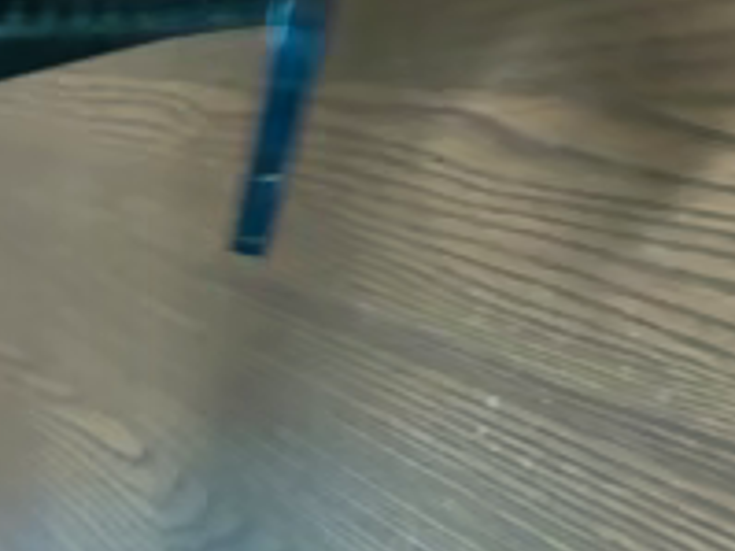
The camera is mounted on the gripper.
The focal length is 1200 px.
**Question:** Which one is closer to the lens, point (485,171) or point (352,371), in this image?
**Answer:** point (485,171)

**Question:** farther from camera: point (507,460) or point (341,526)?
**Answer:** point (341,526)

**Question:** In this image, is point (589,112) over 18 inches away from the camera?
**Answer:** Nope.

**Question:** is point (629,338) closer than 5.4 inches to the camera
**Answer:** Nope.

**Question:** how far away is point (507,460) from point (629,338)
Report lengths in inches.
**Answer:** 2.3

